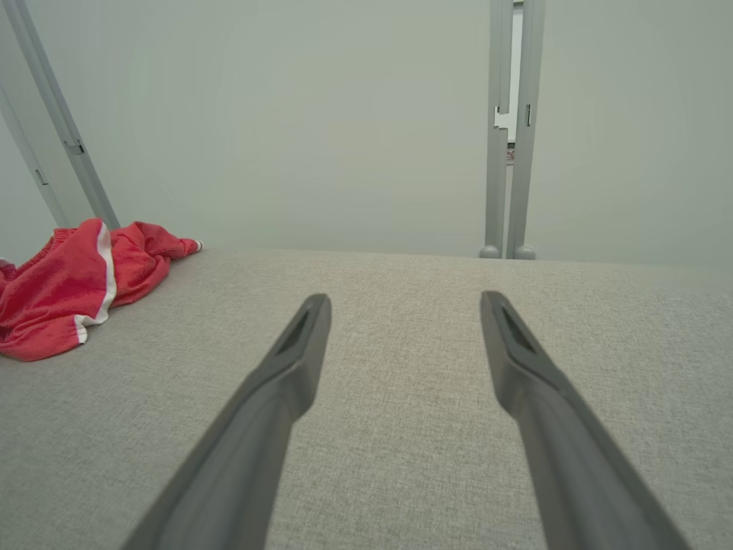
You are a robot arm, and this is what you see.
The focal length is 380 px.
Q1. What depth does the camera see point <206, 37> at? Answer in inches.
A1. Around 28.7 in.

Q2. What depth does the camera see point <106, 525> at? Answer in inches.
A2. Around 8.5 in.

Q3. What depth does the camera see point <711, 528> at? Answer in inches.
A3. Around 6.4 in.

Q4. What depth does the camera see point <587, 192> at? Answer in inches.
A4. Around 25.5 in.

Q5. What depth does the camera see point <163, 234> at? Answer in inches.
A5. Around 19.7 in.

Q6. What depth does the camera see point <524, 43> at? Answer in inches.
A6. Around 22.7 in.

